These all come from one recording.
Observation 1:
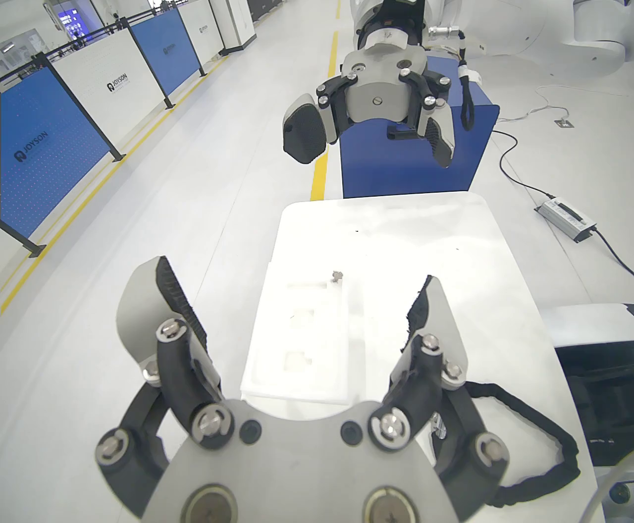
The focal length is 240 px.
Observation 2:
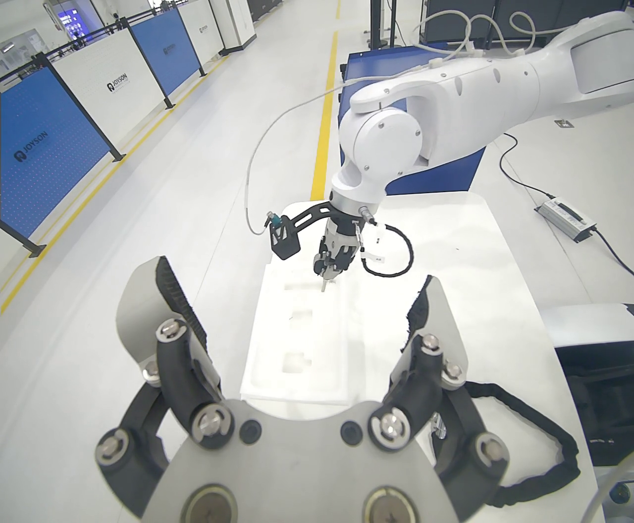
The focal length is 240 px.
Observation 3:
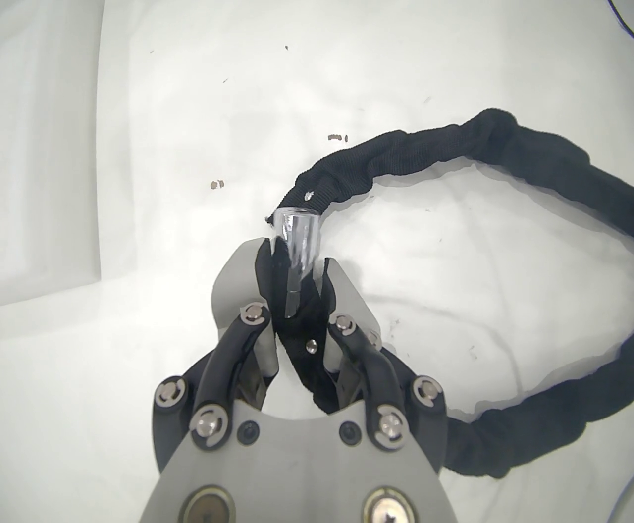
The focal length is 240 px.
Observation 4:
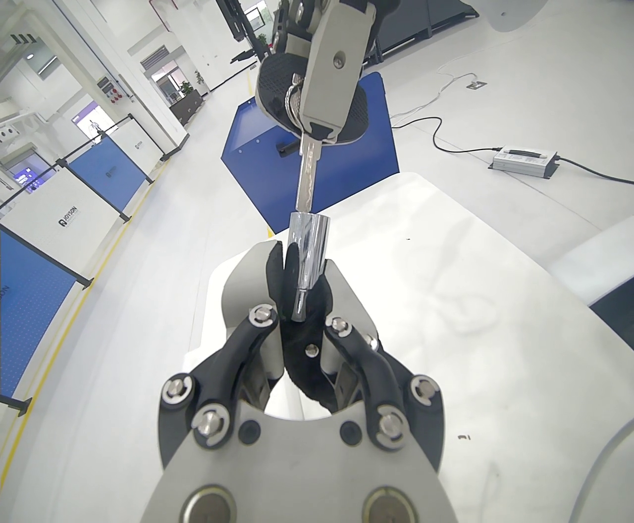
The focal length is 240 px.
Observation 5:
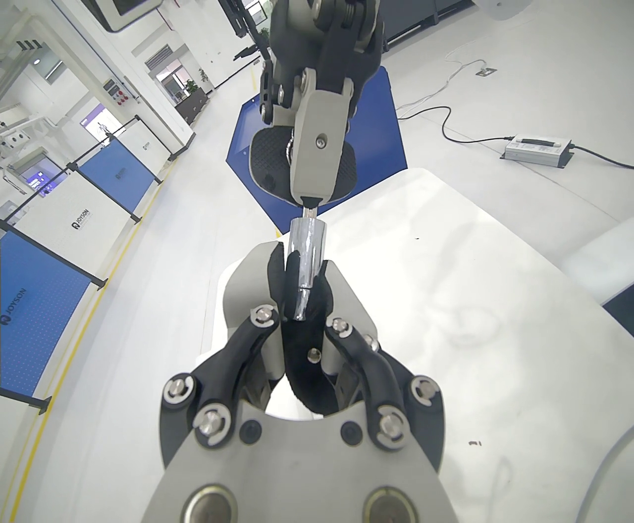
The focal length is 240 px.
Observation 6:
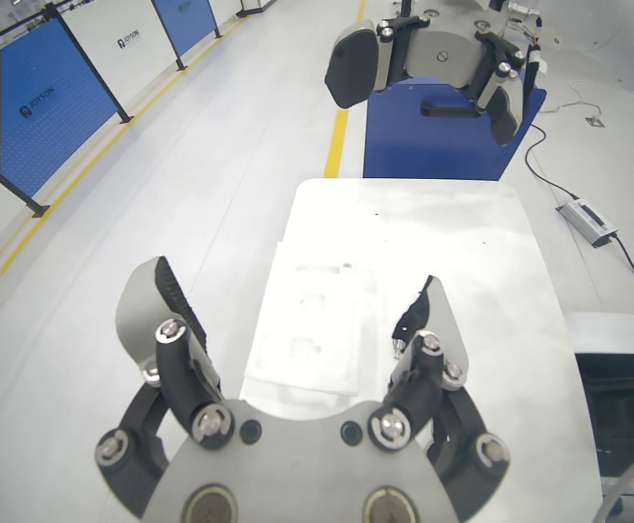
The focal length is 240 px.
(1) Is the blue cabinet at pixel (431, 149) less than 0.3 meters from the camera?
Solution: No
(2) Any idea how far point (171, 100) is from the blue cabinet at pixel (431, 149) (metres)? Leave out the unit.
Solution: 3.35
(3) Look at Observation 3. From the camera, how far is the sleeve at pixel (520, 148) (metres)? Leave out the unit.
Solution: 0.10
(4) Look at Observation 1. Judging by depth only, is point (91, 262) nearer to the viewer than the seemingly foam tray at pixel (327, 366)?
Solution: No
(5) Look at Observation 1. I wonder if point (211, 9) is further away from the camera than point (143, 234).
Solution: Yes
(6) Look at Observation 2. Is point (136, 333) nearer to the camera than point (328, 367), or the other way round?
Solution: point (136, 333)
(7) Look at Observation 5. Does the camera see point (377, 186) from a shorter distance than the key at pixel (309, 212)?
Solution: No
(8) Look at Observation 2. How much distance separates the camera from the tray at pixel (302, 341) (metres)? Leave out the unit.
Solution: 0.48
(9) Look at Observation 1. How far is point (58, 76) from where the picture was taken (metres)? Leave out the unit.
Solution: 2.05
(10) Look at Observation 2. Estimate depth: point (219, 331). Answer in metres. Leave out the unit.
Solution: 1.23
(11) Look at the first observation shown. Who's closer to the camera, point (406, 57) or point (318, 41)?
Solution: point (406, 57)
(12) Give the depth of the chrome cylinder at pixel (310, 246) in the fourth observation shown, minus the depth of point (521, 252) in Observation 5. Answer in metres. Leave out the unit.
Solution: -0.23
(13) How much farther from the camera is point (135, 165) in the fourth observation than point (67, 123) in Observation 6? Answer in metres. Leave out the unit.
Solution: 2.33
